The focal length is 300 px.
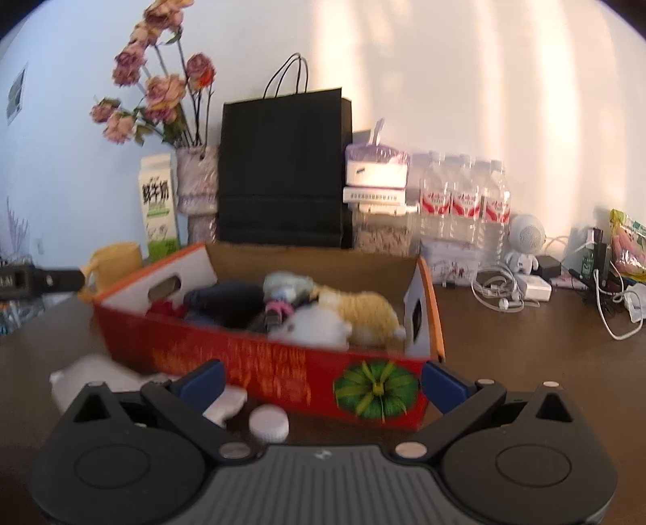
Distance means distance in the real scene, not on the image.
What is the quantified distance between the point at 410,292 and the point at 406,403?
0.211 m

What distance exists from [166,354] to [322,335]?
0.464 ft

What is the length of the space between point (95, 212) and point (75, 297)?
620mm

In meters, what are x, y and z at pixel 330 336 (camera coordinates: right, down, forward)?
(0.005, 0.034, 0.227)

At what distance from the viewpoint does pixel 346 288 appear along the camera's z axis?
0.421 m

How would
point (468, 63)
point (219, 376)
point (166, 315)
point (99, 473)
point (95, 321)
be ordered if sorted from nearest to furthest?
1. point (99, 473)
2. point (219, 376)
3. point (166, 315)
4. point (95, 321)
5. point (468, 63)

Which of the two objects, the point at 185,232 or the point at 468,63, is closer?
the point at 468,63

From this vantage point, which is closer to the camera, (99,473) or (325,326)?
(99,473)

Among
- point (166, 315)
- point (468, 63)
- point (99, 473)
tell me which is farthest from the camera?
point (468, 63)

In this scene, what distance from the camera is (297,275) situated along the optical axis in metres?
0.432

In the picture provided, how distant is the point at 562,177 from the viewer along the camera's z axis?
0.467 metres

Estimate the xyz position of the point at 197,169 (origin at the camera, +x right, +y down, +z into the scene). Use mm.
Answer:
(-265, -253, 550)

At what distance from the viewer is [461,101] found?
47.7 cm

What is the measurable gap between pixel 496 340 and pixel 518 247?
0.972 ft

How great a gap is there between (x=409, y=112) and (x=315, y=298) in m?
0.475

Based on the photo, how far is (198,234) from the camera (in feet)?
2.037

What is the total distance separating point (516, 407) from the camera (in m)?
0.073

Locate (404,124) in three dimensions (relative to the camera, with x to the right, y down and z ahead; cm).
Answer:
(16.3, -34.1, 52.9)

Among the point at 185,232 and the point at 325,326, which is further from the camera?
the point at 185,232

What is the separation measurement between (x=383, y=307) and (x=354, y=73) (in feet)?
1.706

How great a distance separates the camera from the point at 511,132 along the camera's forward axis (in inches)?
18.56

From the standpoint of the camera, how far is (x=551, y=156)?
1.508ft

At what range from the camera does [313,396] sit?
8.42 inches
